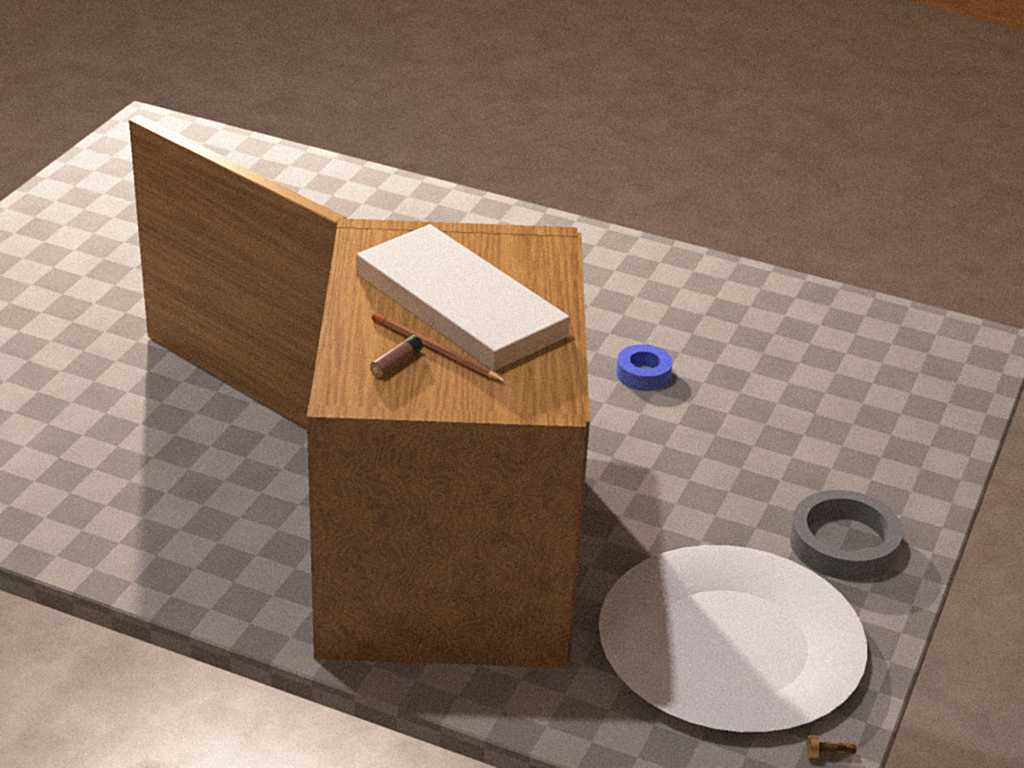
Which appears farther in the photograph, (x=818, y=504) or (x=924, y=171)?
(x=924, y=171)

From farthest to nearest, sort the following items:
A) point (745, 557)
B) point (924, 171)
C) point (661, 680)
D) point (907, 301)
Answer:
point (924, 171), point (907, 301), point (745, 557), point (661, 680)

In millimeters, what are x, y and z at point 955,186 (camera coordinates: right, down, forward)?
(953, -424, 4034)

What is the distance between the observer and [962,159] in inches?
162.69

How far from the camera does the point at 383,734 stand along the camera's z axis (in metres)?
2.682

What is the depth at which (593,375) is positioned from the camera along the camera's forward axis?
195.5 cm

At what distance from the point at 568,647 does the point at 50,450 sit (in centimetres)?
56.3

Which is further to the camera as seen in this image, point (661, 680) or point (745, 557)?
point (745, 557)

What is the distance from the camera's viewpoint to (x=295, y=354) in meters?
1.813

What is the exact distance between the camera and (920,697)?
2786 millimetres

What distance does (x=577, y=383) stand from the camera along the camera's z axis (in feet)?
4.920

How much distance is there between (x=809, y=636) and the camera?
1.642 m

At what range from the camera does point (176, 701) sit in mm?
2717

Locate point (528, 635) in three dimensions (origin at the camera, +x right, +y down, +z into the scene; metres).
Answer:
(0.014, 0.212, 1.584)

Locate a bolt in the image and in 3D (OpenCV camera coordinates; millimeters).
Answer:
(827, 747), at (256, 296, 1526)

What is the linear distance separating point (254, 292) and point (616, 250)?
508mm

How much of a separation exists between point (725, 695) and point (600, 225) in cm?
76.7

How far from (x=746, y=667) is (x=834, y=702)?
0.276 feet
